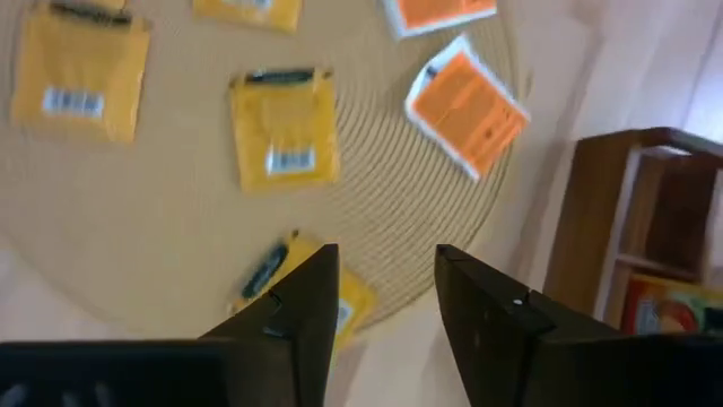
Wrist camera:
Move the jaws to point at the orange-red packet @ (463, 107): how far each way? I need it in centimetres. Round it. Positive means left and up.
[-6, 3]
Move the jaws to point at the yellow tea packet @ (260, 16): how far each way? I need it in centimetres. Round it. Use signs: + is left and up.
[7, 8]
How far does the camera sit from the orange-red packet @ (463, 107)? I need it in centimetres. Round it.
25
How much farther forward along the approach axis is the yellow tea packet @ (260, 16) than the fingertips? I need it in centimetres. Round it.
16
